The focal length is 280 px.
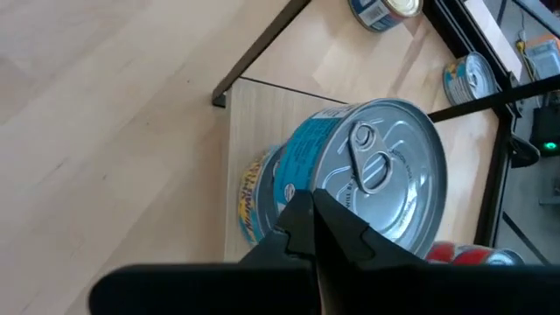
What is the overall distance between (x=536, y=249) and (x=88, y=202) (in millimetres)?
3250

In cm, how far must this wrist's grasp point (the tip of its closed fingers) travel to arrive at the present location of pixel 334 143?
2.8

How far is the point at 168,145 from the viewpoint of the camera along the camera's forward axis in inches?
8.25

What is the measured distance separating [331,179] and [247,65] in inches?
3.57

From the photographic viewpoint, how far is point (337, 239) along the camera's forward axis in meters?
0.069

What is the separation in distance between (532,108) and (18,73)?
3.808 metres

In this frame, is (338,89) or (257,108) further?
(338,89)

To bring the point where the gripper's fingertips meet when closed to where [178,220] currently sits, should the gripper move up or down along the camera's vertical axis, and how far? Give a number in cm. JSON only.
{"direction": "down", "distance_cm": 2.8}

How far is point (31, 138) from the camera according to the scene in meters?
0.169

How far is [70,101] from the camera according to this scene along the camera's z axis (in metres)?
0.183

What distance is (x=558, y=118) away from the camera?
2599mm

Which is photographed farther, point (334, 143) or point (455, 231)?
point (455, 231)

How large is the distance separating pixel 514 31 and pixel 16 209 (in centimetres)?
414.3

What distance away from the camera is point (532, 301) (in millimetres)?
36

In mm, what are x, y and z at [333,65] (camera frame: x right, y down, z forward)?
(61, -99, 310)

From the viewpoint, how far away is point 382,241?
0.066m

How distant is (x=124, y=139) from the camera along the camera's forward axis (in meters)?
0.196

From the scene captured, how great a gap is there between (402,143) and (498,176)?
16.11 inches

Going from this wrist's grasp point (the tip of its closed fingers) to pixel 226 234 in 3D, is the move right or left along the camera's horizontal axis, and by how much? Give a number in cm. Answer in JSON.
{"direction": "left", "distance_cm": 4.3}

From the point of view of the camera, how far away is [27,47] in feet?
0.575

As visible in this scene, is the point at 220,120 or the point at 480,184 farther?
the point at 480,184

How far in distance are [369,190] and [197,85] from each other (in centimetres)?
16.3

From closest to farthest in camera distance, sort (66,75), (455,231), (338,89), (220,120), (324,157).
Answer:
(324,157), (66,75), (220,120), (338,89), (455,231)

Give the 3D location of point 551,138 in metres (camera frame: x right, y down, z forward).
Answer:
(2.489, -0.158, 2.565)

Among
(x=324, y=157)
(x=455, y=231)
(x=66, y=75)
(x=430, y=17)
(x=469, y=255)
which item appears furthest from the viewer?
(x=430, y=17)

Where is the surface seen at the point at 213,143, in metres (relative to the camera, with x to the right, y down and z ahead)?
(-0.051, -0.010, 0.227)

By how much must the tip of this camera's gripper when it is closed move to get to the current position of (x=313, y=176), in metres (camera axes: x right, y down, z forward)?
(0.003, -0.011, 0.003)
